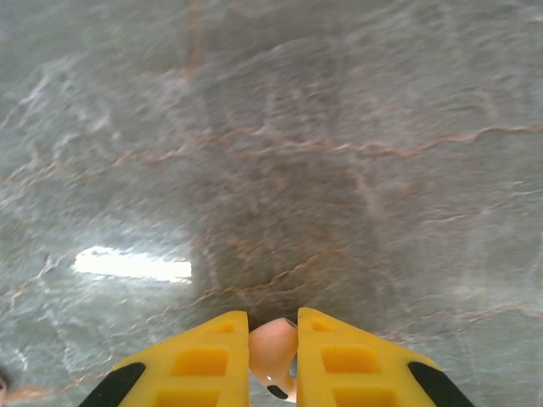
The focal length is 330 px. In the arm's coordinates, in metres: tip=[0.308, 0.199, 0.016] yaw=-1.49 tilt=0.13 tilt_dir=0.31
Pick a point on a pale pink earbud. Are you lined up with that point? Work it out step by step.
Pale pink earbud: at (273, 348)
Going straight down, the gripper lands at: (276, 325)
Offset right in the image ≈ -0.001 m
Offset up in the image ≈ -0.002 m
Image right, in the arm's axes = (cos(yaw), sin(yaw)) = (cos(-1.49), sin(-1.49)) = (0.081, -0.997)
Image up, in the arm's axes = (-sin(yaw), cos(yaw)) = (0.997, 0.081)
Move = offset right · image right + offset up · image up = -0.001 · (0.081, -0.997) + (-0.002) · (0.997, 0.081) = (-0.002, 0.001) m
Target = tip + move = (0.308, 0.199) + (-0.002, 0.001) = (0.306, 0.200) m
Length of the move = √((-0.002)² + 0.001²) = 0.002 m
Lined up (within 0.02 m)? 0.002 < 0.02, so yes
